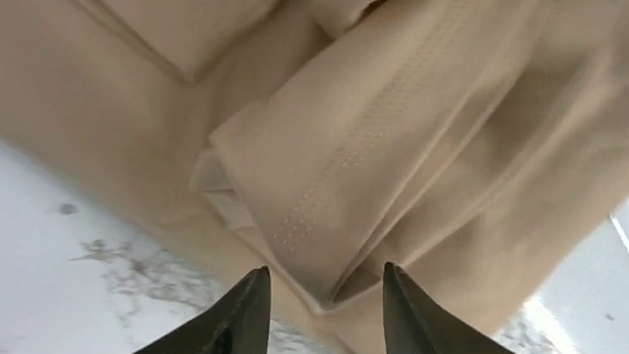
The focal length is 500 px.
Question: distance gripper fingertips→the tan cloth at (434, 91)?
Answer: Around 6.5 centimeters, I'd say.

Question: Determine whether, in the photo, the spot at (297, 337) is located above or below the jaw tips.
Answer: The spot at (297, 337) appears below the jaw tips in the photo.

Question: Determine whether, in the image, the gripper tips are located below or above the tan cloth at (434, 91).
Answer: In the image, the gripper tips are below the tan cloth at (434, 91).

